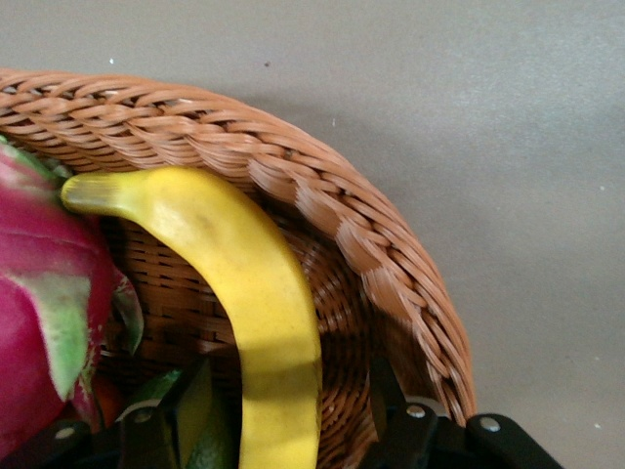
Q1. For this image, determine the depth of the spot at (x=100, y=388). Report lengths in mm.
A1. Roughly 194 millimeters

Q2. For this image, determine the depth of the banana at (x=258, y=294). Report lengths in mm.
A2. Roughly 151 millimeters

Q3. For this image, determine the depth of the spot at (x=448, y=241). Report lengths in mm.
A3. Roughly 184 millimeters

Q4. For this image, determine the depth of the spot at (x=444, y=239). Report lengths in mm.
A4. Roughly 184 millimeters

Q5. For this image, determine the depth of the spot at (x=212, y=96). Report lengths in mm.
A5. Roughly 129 millimeters

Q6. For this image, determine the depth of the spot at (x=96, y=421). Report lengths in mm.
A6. Roughly 164 millimeters

